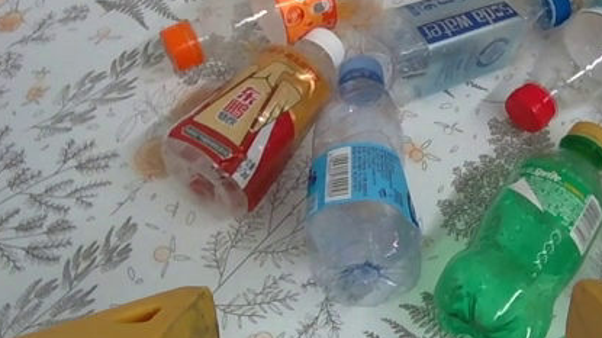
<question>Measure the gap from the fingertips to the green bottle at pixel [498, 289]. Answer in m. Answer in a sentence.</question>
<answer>The separation between the fingertips and the green bottle at pixel [498, 289] measures 0.213 metres.</answer>
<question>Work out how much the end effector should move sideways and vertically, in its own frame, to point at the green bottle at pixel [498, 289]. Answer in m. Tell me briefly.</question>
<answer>It's 0.056 metres to the right and 0.139 metres down.</answer>
